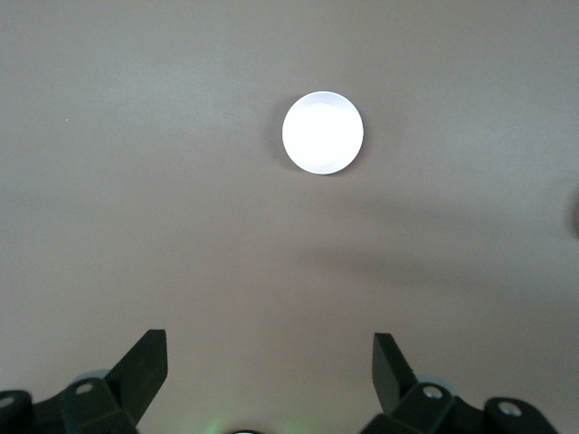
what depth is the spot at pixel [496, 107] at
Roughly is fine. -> Approximately 55 cm
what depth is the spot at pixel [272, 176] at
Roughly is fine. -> Approximately 58 cm
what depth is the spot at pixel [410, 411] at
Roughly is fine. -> Approximately 10 cm
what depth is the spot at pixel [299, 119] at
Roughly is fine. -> Approximately 55 cm
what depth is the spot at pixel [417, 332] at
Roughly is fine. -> Approximately 63 cm
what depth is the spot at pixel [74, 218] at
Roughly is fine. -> Approximately 60 cm
